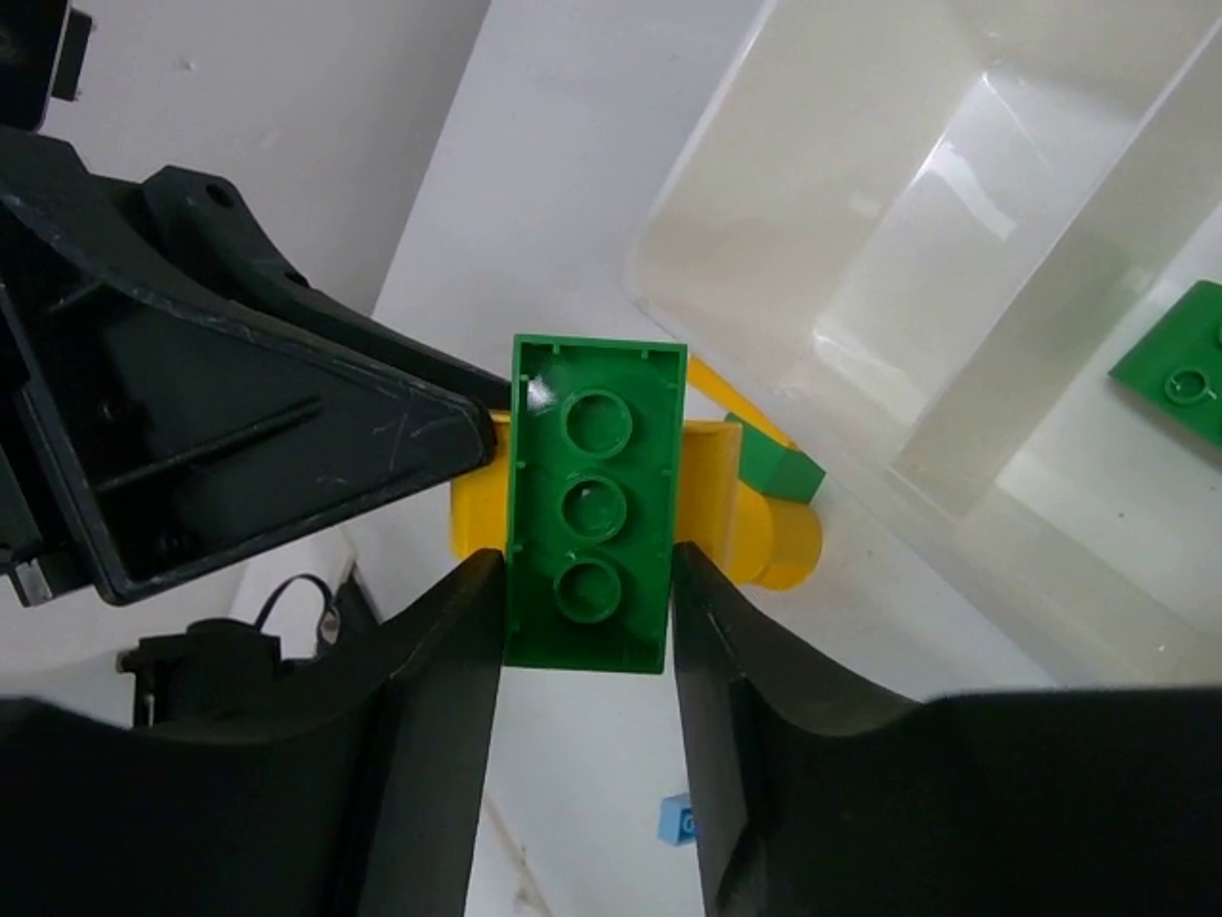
Counting pixel rows from the top of the image, which of the blue brick at (x=676, y=830) or the green block at (x=596, y=440) has the higher row index?
A) the blue brick
B) the green block
A

With two side-by-side cameras at this spot, which would have the smaller pixel offset between views: the blue brick at (x=676, y=830) or the green block at (x=596, y=440)?
A) the blue brick
B) the green block
A

Which has less clearance from the photo's top edge, the blue brick at (x=676, y=830) or the green block at (x=596, y=440)?
A) the blue brick
B) the green block
B

